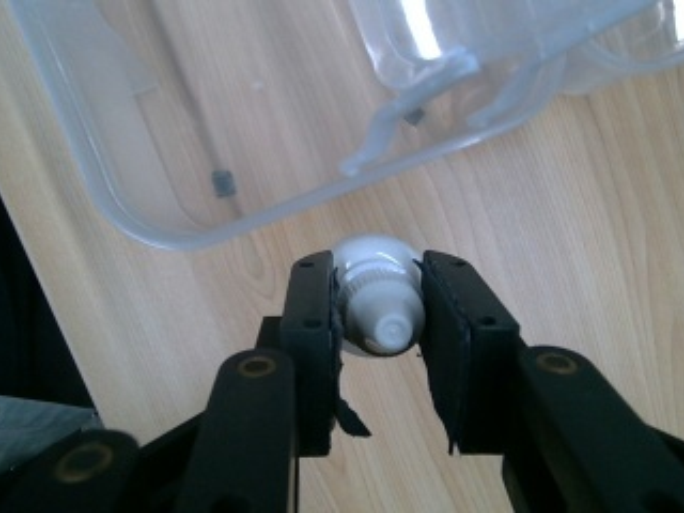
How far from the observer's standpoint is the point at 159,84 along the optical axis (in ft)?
0.860

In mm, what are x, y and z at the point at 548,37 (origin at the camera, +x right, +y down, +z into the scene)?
(126, -134, 284)

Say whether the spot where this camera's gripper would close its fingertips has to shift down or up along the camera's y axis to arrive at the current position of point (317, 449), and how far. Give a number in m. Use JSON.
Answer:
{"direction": "down", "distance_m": 0.026}

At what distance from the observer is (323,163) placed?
0.274 m

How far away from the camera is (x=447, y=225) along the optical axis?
283 mm

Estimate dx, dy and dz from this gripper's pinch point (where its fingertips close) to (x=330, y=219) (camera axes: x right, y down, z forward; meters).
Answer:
(-0.015, -0.029, 0.163)

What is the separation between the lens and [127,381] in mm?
267

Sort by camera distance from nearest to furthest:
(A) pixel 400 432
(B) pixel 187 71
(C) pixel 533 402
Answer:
(C) pixel 533 402, (B) pixel 187 71, (A) pixel 400 432

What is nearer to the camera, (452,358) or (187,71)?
(452,358)

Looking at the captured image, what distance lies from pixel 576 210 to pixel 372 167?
132mm

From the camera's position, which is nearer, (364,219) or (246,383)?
(246,383)

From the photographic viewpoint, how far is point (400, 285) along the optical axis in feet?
0.306

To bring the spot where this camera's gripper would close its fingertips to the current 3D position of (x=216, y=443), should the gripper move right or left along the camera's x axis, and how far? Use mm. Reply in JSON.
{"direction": "left", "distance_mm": 23}

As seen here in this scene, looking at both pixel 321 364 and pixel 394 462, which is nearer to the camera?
pixel 321 364

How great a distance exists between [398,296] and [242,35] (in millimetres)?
231

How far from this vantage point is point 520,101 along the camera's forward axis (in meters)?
0.284

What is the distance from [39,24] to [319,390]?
172 mm

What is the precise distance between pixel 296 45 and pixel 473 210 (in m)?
0.143

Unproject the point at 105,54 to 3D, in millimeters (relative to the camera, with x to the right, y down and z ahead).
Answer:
(-133, -113, 258)

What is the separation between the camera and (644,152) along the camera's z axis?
29.4 cm

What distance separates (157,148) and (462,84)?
0.184m

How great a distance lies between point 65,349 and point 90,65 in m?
0.201

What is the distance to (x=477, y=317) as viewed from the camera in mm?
75

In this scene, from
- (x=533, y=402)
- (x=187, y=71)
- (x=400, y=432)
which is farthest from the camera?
(x=400, y=432)

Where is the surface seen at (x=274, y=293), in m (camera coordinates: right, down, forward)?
(-0.040, 0.022, 0.275)

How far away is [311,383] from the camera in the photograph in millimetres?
75

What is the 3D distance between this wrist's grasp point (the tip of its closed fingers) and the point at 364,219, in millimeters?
168
